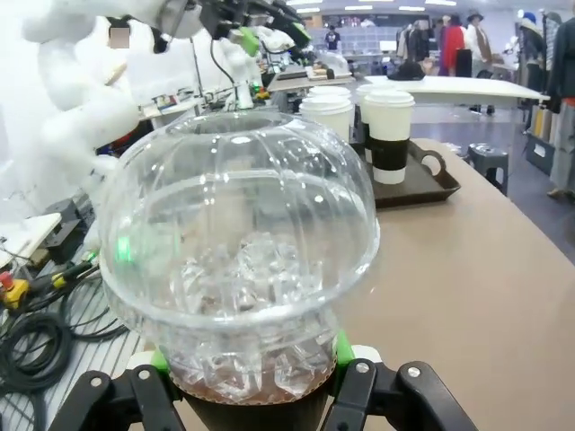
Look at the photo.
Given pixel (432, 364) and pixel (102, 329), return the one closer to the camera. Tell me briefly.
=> Pixel (432, 364).
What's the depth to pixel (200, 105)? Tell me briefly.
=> Somewhere near 2437 mm.
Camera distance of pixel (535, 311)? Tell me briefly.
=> Around 298 mm.
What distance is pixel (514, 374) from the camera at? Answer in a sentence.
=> I'd estimate 241 mm.
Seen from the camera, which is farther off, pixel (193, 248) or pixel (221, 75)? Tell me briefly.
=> pixel (221, 75)
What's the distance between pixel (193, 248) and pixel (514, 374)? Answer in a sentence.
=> I get 327 mm.
